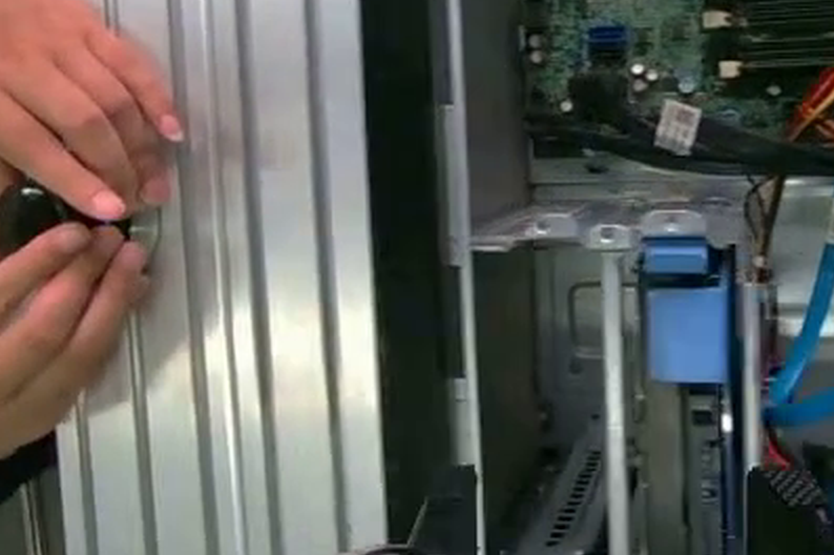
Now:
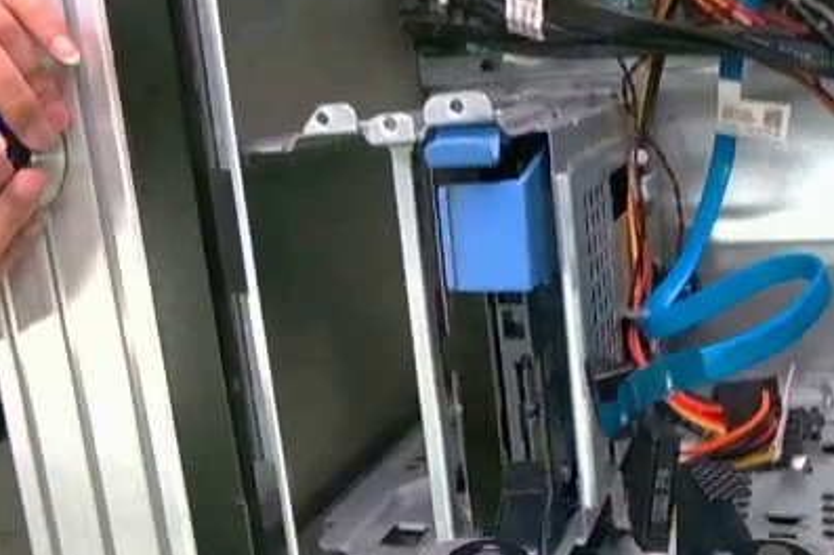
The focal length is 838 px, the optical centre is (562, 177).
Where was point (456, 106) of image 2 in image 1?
[672, 221]
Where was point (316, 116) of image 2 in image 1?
[537, 223]
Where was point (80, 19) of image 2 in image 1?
[189, 101]
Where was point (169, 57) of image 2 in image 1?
[420, 167]
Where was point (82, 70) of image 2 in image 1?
[185, 148]
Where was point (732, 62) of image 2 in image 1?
out of view
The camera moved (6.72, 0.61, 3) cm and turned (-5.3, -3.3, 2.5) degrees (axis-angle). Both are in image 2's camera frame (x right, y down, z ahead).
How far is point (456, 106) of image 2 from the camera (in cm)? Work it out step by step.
Match in image 1: (672, 221)
Lens distortion: small
With the camera's turn undone = (672, 221) rotated by (5.3, 3.3, -2.5) degrees = (722, 138)
Parallax in x = 722 − 456 = 266 px
Pixels from centre = 722 − 562 = 160 px
Depth = (focal length × move right − pixels from centre × move ahead) ÷ parallax = (838 × 6.72 − 160 × 3) ÷ 266 = (5631.36 − 480) ÷ 266 = 5151.36 ÷ 266 = 19.4 cm
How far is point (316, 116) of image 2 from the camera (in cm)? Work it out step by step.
Match in image 1: (537, 223)
Lens distortion: small
With the camera's turn undone = (537, 223) rotated by (5.3, 3.3, -2.5) degrees = (586, 145)
Parallax in x = 586 − 316 = 270 px
Pixels from centre = 586 − 562 = 24 px
Depth = (focal length × move right − pixels from centre × move ahead) ÷ parallax = (838 × 6.72 − 24 × 3) ÷ 270 = (5631.36 − 72) ÷ 270 = 5559.36 ÷ 270 = 20.6 cm
